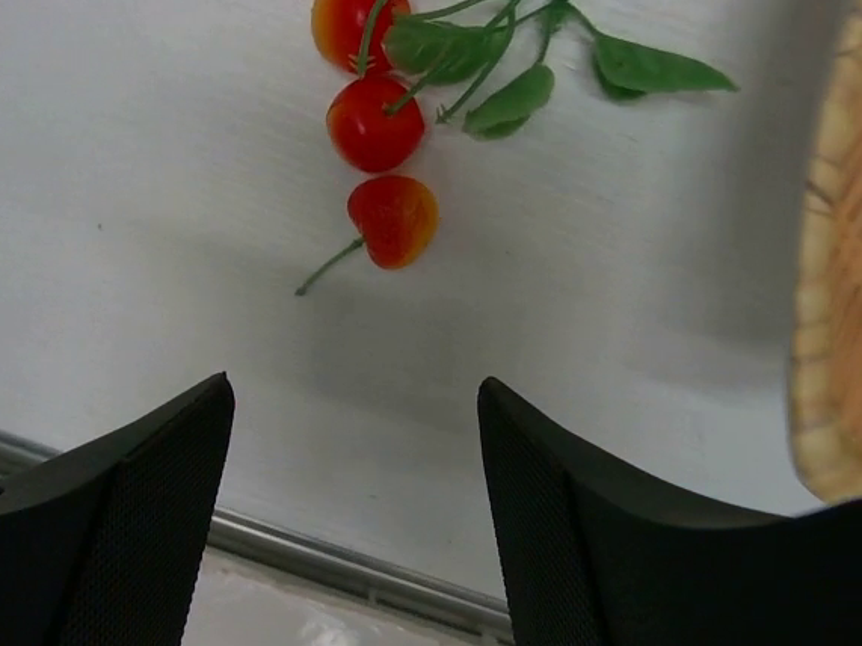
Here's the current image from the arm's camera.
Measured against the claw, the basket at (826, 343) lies right.
